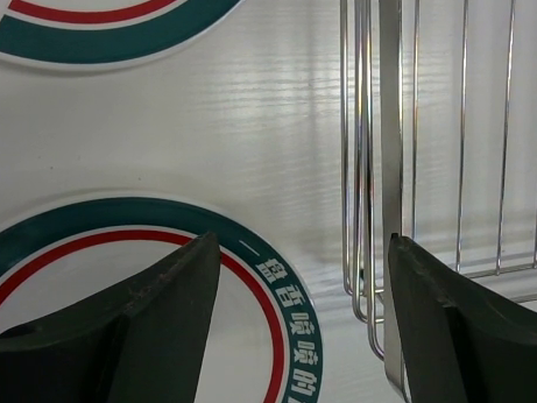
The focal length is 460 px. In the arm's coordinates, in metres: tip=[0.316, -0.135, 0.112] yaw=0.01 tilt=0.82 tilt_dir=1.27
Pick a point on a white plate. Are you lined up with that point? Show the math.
White plate: pixel (65, 253)
Going straight down, the gripper lands at: (249, 205)
Offset right in the picture ≈ -0.091 m
Offset up in the picture ≈ -0.019 m
Picture right, in the arm's axes = (cos(yaw), sin(yaw)) = (cos(0.01), sin(0.01)) = (1.000, 0.010)
Picture up, in the arm's axes = (-sin(yaw), cos(yaw)) = (-0.010, 1.000)
Move = offset right × picture right + offset up × picture up = -0.091 × (1.000, 0.010) + (-0.019) × (-0.010, 1.000) = (-0.091, -0.020) m
Goal = tip + move = (0.316, -0.135) + (-0.091, -0.020) = (0.225, -0.155) m
Length of the move = √((-0.091)² + (-0.020)²) = 0.093 m
Lined up (within 0.02 m)? 0.093 ≥ 0.02, so no
